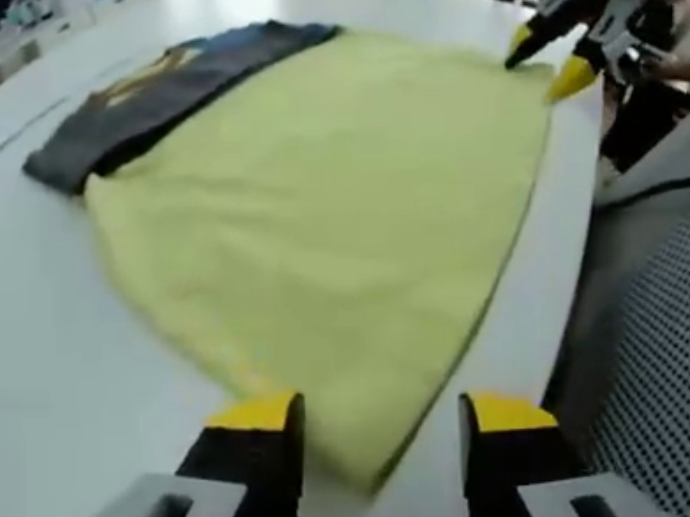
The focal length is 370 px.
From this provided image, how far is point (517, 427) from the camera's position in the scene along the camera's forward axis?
0.282 ft

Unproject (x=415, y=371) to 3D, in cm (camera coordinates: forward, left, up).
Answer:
(13.6, -2.6, -4.3)

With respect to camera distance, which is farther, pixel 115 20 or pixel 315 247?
pixel 115 20

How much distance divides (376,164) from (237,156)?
0.089 meters

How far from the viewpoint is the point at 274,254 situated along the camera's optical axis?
174 mm

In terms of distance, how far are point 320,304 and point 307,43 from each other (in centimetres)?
31.1

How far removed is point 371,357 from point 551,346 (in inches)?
2.98

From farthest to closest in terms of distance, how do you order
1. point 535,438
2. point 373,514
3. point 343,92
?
point 343,92 → point 373,514 → point 535,438

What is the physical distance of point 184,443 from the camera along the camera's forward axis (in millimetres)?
122

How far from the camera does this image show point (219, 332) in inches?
5.90

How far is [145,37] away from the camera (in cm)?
49.0

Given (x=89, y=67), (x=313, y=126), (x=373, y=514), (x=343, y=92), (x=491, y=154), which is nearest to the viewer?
(x=373, y=514)

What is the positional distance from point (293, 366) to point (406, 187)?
0.112 m

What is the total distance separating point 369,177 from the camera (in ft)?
0.674

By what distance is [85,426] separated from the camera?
12.4cm

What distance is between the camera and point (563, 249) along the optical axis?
0.545 feet

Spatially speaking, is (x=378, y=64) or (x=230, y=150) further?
(x=378, y=64)

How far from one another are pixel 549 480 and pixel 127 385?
15.8 cm

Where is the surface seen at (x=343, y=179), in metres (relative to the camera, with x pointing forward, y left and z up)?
(0.206, 0.001, 0.044)

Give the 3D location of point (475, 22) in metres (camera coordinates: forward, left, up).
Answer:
(0.407, -0.169, 0.315)

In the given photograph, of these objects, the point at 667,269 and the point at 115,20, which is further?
the point at 115,20

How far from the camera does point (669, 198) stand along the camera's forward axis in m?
0.130

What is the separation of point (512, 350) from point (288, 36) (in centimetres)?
39.2
